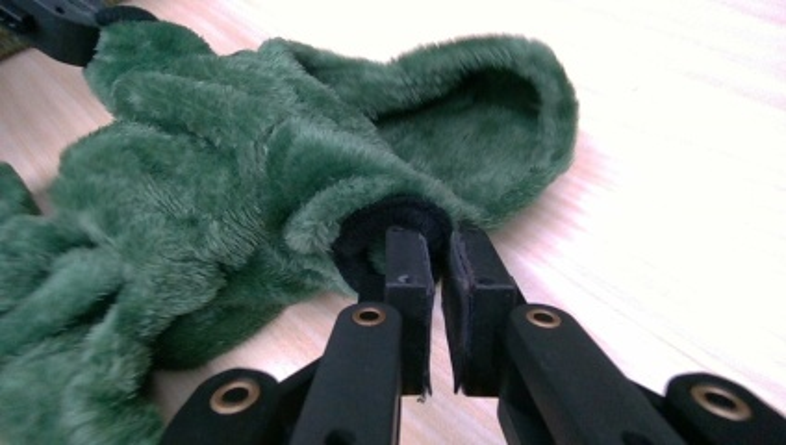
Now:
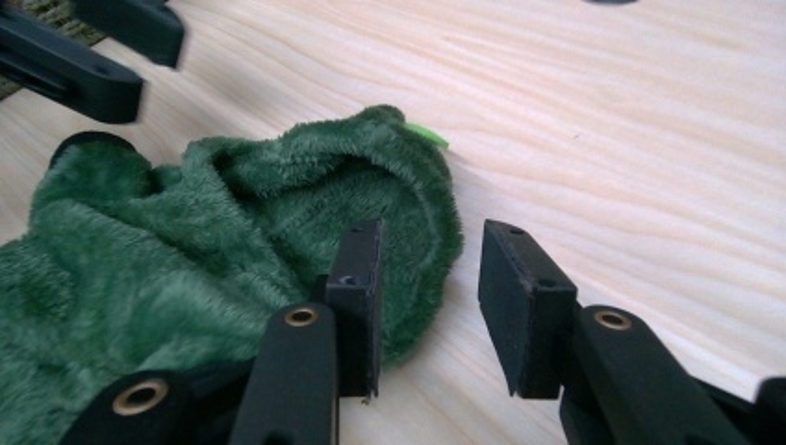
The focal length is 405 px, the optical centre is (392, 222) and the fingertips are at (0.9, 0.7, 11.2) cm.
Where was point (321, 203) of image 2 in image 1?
[407, 128]
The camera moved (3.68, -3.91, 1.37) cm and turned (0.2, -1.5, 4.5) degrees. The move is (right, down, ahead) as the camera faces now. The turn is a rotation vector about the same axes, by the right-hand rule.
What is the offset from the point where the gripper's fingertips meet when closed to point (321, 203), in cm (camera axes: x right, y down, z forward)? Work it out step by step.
Same point in image 1: (407, 128)
Lens distortion: small
Without the rotation = (407, 128) rotated by (-0.2, 1.5, -4.5) degrees = (410, 128)
Parallax in x = 410 - 321 = 89 px
Pixels from centre = 410 - 392 = 18 px
Depth = (focal length * move right - pixels from centre * move ahead) / parallax = (405 * 3.68 - 18 * 1.37) / 89 = (1490.4 - 24.66) / 89 = 1465.74 / 89 = 16.5 cm
Right of the camera = (x - centre x) * depth / focal length = (321 - 392) * 16.5 / 405 = -2.9 cm
Down from the camera = (y - centre y) * depth / focal length = (203 - 222) * 16.5 / 405 = -0.8 cm
Offset = (right, down, depth) - fingertips = (-2.9, -0.8, 16.5) - (0.9, 0.7, 11.2) = (-3.8, -1.5, 5.3) cm
Would the fingertips close on that exact spot? no
